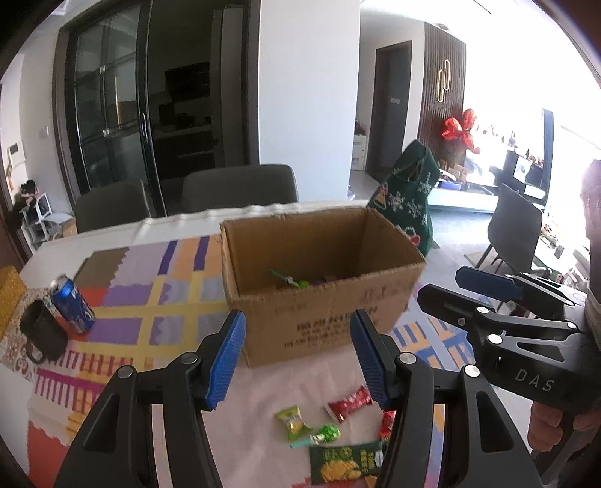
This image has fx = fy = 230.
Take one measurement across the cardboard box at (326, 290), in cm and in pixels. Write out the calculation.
Physical span ≈ 19.7 cm
Edge pixels: (317, 211), (333, 347)
Apparent span = √((333 − 317)² + (347 − 211)²) = 137 px
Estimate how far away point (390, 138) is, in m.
2.845
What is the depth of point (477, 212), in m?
2.350
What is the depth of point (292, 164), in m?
1.378
